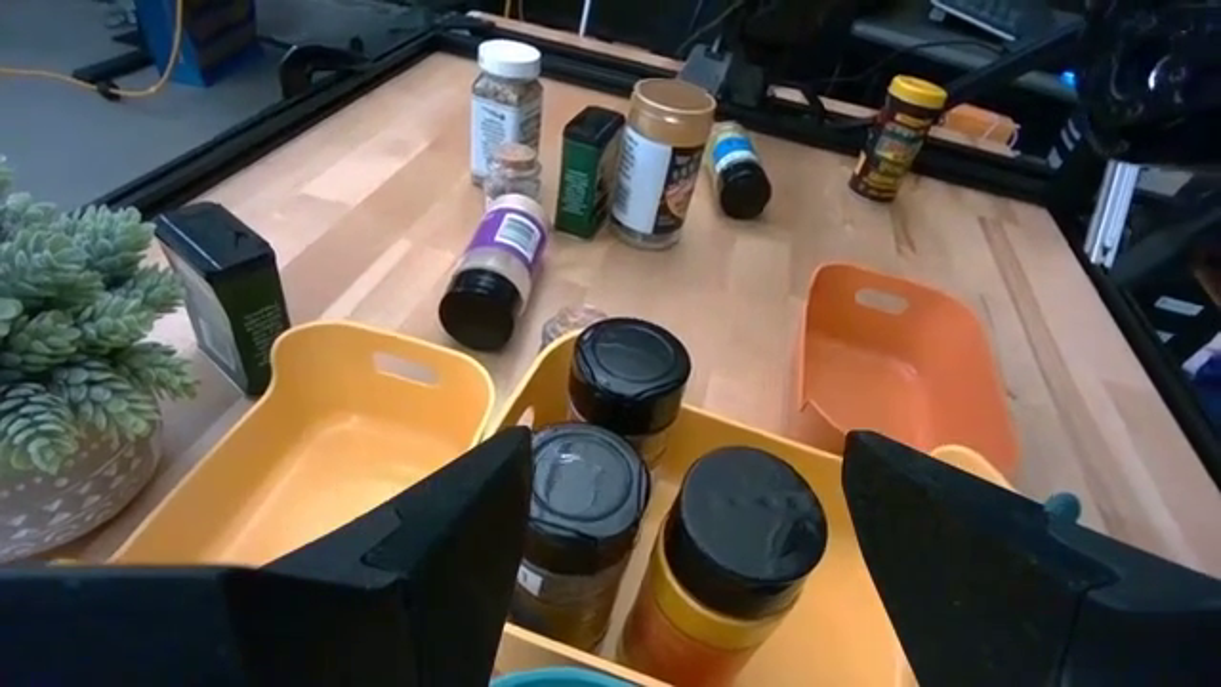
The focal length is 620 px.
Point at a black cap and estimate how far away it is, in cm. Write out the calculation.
Pixel: (748, 521)
Edge pixels: (707, 607), (781, 460)
Size in pixels = √((781 − 707)² + (607 − 460)²) = 165 px
Physical size ≈ 4.8 cm
Depth = focal length × physical size ÷ size in pixels = 620 × 4.8 ÷ 165 = 18.0 cm
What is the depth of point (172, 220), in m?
0.281
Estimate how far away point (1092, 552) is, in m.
0.062
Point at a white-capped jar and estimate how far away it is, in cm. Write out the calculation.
Pixel: (506, 92)
Edge pixels: (472, 112), (540, 112)
Size in pixels = 540 − 472 = 68 px
Physical size ≈ 5.2 cm
Depth = focal length × physical size ÷ size in pixels = 620 × 5.2 ÷ 68 = 47.4 cm
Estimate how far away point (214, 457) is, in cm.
24.5
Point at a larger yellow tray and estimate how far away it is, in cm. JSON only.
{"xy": [371, 411], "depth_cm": 30.6}
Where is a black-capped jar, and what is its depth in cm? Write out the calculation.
Pixel: (630, 373)
Edge pixels: (573, 362), (679, 406)
Size in pixels = √((679 − 573)² + (406 − 362)²) = 115 px
Physical size ≈ 4.1 cm
Depth = focal length × physical size ÷ size in pixels = 620 × 4.1 ÷ 115 = 22.1 cm
